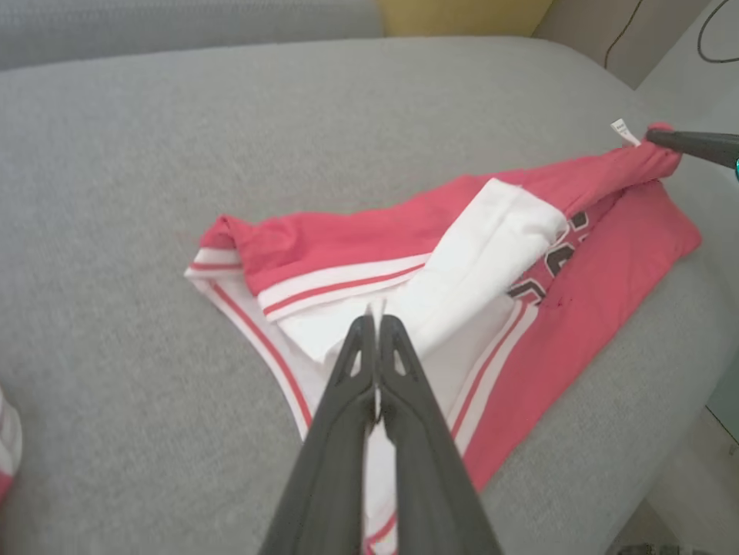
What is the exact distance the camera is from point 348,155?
0.285 m

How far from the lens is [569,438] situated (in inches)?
9.05

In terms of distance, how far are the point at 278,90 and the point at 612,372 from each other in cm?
33.8

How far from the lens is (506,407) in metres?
0.208

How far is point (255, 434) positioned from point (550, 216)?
0.560ft

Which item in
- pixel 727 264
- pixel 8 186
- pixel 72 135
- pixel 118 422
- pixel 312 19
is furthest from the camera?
pixel 312 19

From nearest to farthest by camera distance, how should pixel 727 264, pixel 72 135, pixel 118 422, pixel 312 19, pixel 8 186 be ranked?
1. pixel 118 422
2. pixel 8 186
3. pixel 72 135
4. pixel 727 264
5. pixel 312 19

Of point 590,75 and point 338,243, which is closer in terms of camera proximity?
point 338,243

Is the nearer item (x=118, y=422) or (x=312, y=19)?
(x=118, y=422)

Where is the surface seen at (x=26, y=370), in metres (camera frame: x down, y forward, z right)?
(0.040, 0.160, -0.150)

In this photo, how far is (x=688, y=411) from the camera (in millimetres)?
294

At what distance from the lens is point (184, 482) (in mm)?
155

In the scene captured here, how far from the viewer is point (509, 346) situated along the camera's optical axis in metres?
0.229

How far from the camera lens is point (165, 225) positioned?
0.215m

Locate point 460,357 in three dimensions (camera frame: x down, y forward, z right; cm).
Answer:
(4.6, 21.3, 5.2)

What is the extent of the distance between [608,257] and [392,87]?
0.243 m

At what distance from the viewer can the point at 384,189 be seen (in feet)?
0.904

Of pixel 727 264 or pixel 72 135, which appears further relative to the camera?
pixel 727 264

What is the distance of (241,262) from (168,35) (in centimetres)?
39.6

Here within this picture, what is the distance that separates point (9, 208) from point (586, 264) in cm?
37.3

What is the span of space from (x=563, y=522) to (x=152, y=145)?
1.130 ft

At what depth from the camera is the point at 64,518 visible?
138 mm

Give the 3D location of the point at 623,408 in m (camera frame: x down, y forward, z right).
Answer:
(0.093, 0.258, 0.182)
